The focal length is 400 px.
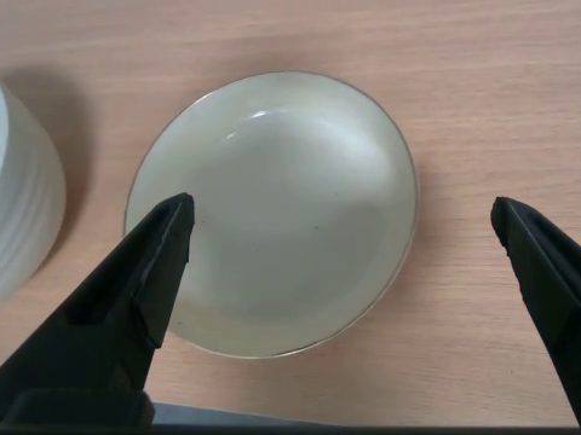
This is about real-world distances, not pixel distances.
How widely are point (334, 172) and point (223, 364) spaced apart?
0.108 meters

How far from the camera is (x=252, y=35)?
0.268 metres

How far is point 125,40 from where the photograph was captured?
0.297 meters

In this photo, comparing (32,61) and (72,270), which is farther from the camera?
(32,61)

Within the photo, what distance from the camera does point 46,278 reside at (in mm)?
223

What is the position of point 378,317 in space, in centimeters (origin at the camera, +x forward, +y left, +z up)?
(17.2, -3.9, -4.4)

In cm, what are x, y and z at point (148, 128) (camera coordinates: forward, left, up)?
(25.4, 8.8, 5.6)

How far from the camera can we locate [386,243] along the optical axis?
18.5 cm

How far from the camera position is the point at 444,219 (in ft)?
0.602

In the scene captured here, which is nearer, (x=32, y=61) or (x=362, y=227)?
(x=362, y=227)

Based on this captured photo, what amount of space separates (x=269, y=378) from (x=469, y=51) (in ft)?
0.676

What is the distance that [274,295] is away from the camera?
0.188 m

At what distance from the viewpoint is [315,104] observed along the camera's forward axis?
22.1cm

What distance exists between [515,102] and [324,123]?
0.101 meters

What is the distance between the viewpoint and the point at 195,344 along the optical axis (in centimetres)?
17.1

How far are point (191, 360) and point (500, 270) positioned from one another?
144mm

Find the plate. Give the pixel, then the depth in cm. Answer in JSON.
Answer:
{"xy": [276, 261], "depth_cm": 19.5}
